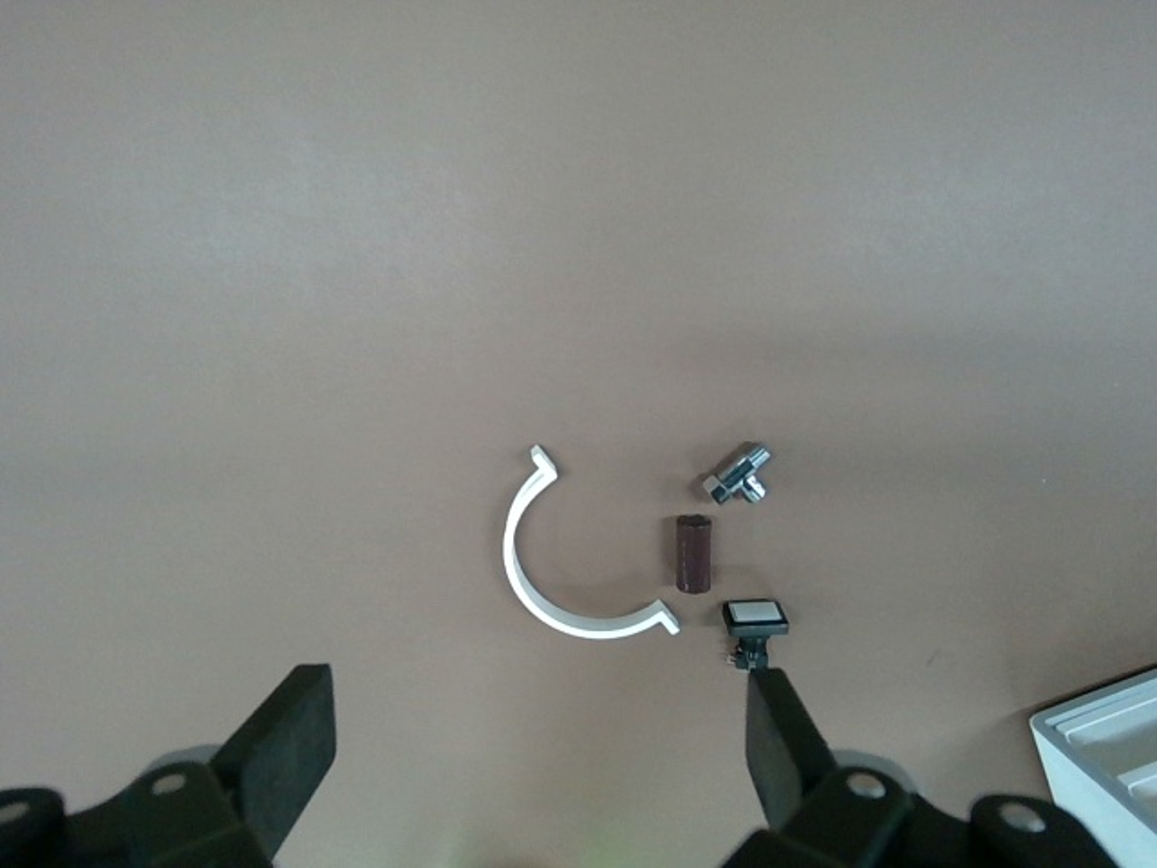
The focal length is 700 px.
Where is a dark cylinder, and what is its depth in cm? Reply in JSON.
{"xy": [693, 528], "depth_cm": 57.7}
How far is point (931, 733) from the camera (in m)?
0.656
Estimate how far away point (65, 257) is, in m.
0.533
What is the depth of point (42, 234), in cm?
52.9
